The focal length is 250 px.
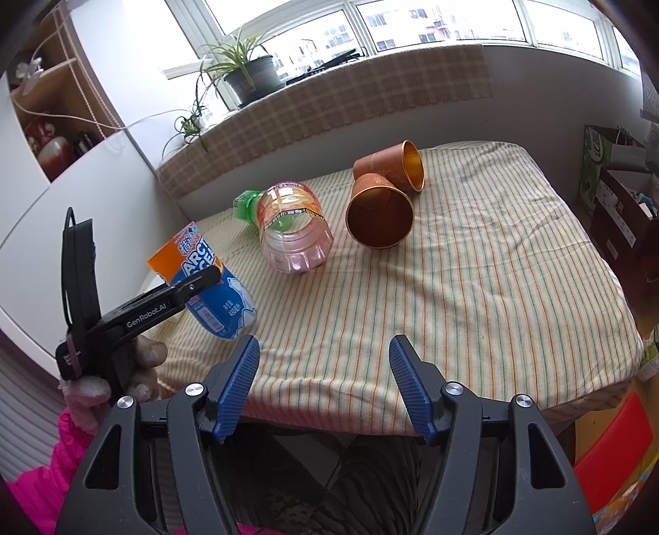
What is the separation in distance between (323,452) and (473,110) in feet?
3.246

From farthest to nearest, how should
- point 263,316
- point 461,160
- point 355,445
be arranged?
point 355,445
point 461,160
point 263,316

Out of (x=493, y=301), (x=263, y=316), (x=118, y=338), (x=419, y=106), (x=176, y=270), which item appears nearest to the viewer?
(x=118, y=338)

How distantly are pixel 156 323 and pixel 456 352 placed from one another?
222 mm

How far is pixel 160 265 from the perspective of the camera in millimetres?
196

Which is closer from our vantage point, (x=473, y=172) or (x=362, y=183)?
(x=362, y=183)

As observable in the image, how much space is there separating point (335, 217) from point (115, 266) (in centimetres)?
60.8

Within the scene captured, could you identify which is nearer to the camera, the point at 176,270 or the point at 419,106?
the point at 176,270

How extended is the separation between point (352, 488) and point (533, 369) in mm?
286

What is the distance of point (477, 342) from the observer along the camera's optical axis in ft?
0.539

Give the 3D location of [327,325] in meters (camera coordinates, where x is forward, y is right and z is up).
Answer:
(0.238, 0.003, -0.049)

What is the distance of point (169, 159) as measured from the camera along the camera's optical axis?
1.966 ft

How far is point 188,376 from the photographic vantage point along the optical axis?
0.846 feet

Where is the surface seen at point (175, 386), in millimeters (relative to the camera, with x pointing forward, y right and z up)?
(265, -194, -147)

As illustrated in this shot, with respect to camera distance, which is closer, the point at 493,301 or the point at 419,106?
the point at 493,301

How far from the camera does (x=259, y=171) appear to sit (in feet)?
1.968

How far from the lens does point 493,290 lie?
0.184 m

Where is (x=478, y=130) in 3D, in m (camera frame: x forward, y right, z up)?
(0.409, 0.333, 0.310)

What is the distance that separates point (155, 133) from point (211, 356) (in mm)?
798

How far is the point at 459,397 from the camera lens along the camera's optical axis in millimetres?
67

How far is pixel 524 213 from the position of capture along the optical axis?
0.217 meters

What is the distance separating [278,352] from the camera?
9.31 inches

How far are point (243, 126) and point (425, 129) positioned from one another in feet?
1.367
